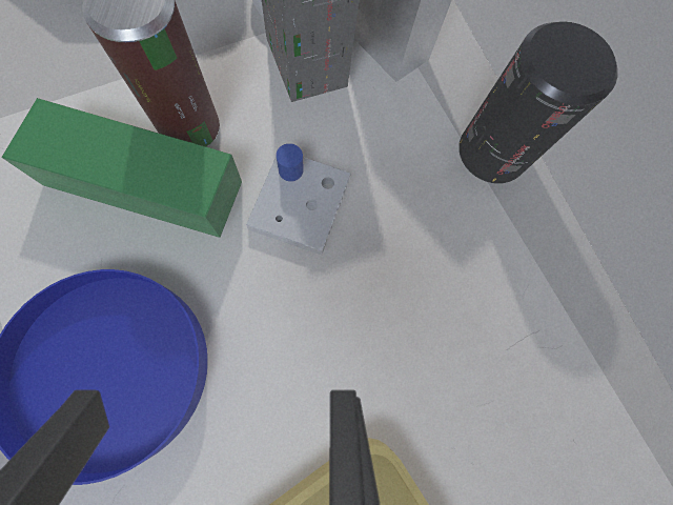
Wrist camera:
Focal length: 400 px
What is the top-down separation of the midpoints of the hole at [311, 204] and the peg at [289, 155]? Approximately 3.7 centimeters
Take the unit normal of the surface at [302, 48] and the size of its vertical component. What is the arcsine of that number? Approximately 0°
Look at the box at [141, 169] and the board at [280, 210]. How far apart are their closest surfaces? Approximately 2.0 centimeters
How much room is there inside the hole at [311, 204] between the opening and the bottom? Approximately 0.5 centimeters
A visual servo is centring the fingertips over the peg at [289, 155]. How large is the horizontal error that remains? Approximately 17.5 centimeters
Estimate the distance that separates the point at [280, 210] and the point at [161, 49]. Approximately 14.0 centimeters
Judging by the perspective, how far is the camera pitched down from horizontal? Approximately 74°
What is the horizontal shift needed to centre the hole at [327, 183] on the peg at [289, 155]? Approximately 3.4 centimeters
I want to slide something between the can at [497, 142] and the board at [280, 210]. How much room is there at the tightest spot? Approximately 10.5 centimeters
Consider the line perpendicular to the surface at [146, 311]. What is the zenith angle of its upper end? Approximately 0°
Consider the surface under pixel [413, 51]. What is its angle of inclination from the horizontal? Approximately 90°
